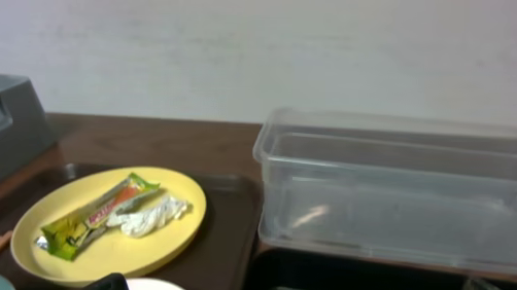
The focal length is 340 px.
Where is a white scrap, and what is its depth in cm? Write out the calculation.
Location: (138, 222)
Opposite edges: (121, 227), (188, 204)
Size in pixels = √((188 - 121)² + (227 - 204)²) = 71 px
True size ≈ 7.2 cm
Distance from the camera = focal length × true size / size in pixels = 340 × 7.2 / 71 = 34.5 cm
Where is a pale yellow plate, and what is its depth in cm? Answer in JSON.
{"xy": [119, 253], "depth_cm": 32.9}
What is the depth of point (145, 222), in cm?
35.2
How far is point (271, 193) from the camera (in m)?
0.33
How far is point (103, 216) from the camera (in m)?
0.36
